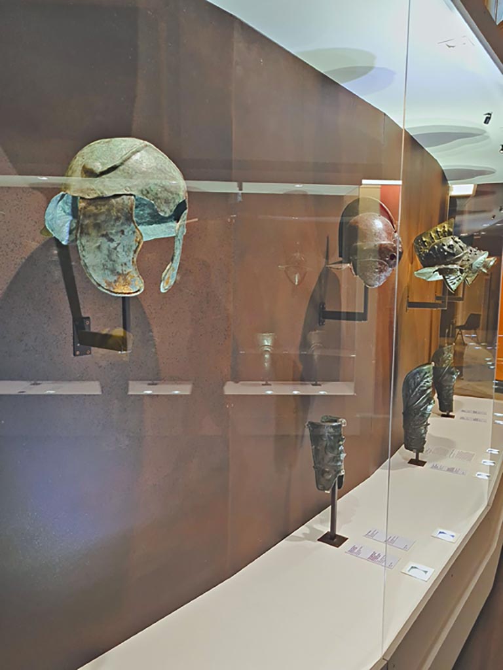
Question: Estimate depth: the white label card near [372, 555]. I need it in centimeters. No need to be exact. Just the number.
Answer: 179

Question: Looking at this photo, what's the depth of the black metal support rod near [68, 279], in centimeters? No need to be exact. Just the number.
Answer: 131

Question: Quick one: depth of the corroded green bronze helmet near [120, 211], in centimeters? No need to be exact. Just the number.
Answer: 115

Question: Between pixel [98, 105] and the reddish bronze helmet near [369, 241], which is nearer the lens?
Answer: pixel [98, 105]

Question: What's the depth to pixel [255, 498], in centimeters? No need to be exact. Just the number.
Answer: 178

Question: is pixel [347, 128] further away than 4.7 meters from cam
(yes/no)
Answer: No.

